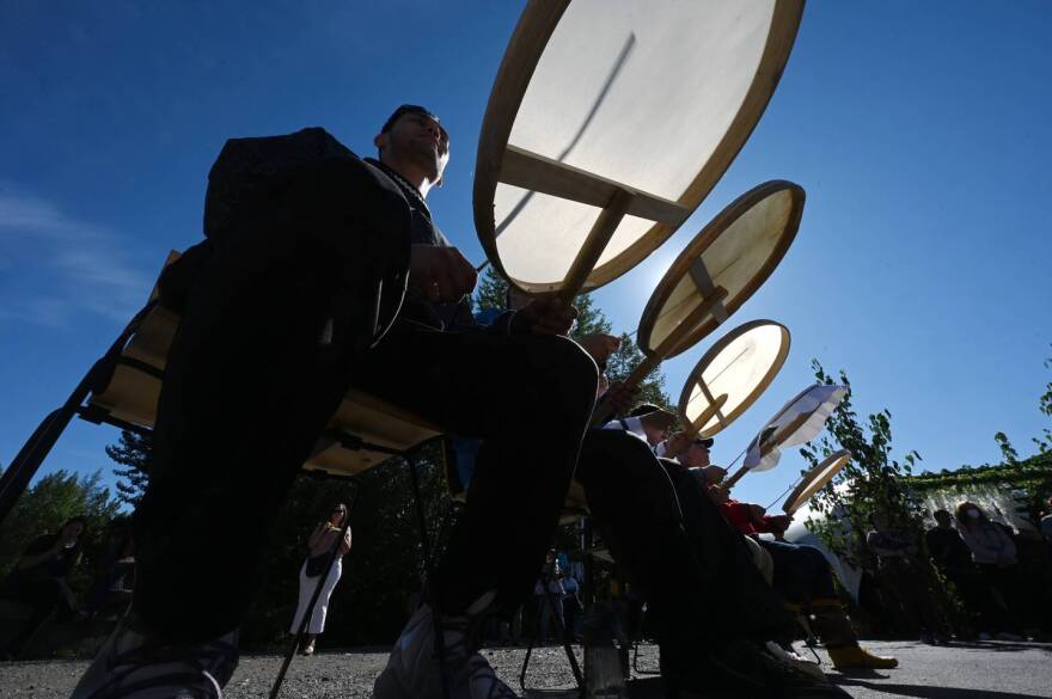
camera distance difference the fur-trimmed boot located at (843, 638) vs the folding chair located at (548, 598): 83.4 centimeters
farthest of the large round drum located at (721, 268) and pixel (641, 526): The large round drum located at (721, 268)
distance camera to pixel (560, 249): 105.6 centimeters
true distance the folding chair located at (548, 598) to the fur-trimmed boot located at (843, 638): 133.5 centimeters
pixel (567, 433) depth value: 80.9 centimeters
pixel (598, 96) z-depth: 95.2 centimeters
